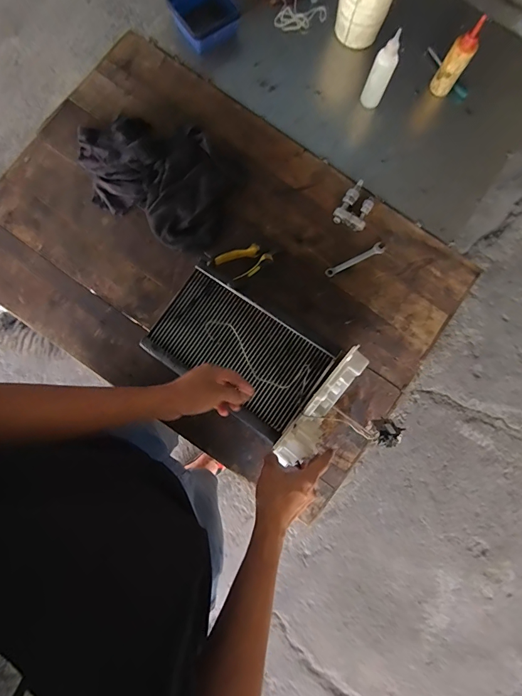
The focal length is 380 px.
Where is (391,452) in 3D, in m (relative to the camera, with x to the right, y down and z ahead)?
(0.488, 0.392, 1.440)

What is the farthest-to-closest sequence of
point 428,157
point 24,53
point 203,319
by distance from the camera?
point 24,53 > point 428,157 > point 203,319

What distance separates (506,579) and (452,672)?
370 mm

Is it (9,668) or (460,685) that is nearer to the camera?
(9,668)

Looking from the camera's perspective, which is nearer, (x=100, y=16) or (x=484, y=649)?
(x=484, y=649)

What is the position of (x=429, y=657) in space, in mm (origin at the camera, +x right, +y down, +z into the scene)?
(592, 1089, 1351)

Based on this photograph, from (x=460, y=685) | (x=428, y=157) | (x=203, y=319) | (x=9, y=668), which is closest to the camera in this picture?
(x=9, y=668)

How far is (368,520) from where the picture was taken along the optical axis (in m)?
1.413

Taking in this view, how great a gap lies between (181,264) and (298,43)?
1.738 feet

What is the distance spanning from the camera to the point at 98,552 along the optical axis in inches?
12.64

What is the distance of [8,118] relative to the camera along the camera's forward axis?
157.5 centimetres

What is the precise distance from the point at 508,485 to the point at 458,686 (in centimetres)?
70.9

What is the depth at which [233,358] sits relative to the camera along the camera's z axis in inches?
26.61

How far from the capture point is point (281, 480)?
540mm

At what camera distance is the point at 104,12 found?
5.243 ft

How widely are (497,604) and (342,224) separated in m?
1.497

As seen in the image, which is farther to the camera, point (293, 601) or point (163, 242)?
point (293, 601)

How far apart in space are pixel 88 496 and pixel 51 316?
1.604 feet

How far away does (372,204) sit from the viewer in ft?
2.479

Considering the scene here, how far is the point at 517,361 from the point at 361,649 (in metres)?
1.209

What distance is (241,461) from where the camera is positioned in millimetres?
724

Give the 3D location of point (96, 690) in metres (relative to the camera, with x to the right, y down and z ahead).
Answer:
(-0.103, 0.214, 0.241)

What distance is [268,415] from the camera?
0.652 meters
